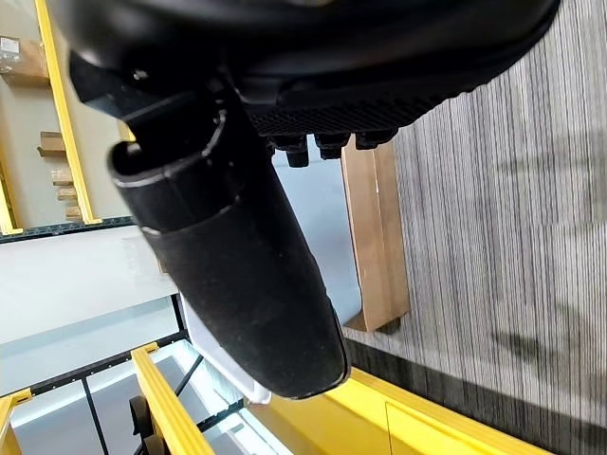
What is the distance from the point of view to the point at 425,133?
2.293 feet

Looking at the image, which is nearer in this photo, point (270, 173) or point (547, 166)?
point (270, 173)

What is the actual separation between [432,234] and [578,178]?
29.1 cm

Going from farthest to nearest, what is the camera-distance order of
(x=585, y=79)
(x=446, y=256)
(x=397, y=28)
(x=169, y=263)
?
1. (x=446, y=256)
2. (x=585, y=79)
3. (x=169, y=263)
4. (x=397, y=28)

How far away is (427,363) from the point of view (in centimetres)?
79.3

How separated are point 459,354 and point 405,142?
0.553 metres

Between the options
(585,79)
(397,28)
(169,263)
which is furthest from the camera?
(585,79)

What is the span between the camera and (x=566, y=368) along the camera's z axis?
55.0 centimetres

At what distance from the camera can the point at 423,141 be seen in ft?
2.318

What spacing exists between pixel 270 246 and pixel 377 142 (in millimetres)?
71

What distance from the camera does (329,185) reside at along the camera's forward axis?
627 mm

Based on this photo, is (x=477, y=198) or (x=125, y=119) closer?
(x=125, y=119)

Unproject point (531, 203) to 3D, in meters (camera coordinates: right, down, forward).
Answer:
(0.448, -0.065, 0.557)

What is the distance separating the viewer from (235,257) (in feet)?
0.207

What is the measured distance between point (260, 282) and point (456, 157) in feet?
2.333

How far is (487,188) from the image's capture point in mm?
611

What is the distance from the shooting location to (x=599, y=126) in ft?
1.524

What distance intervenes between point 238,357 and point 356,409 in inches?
31.53

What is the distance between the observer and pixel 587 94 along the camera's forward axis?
1.539 feet

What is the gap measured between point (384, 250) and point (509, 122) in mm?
365

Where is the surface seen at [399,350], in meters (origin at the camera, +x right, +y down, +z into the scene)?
(0.295, 0.341, 0.861)

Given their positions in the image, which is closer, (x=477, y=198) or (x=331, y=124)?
(x=331, y=124)

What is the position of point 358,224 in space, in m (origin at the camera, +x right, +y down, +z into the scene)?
(0.133, -0.029, 0.672)
